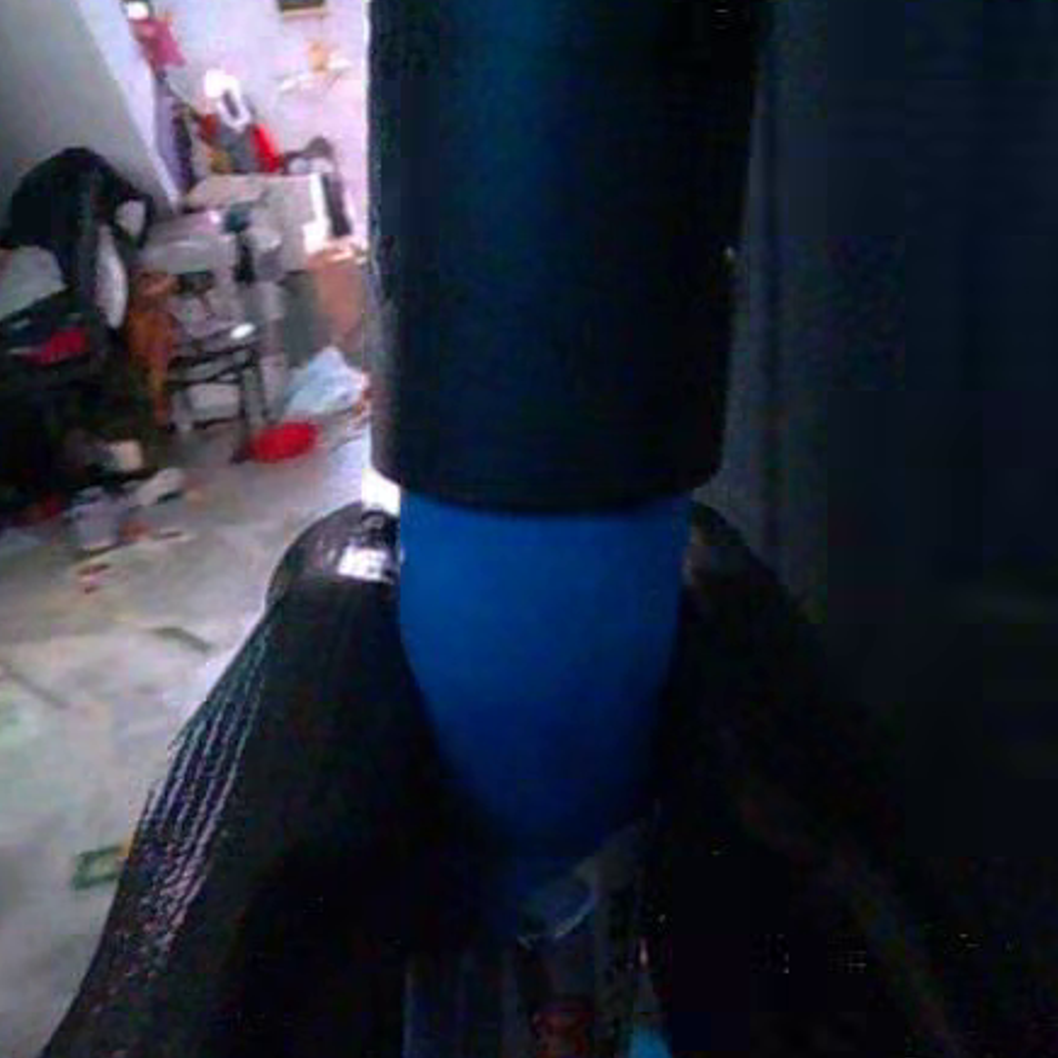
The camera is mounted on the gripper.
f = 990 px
need width of the blue handle
Give it in metres. Just the number.
0.016
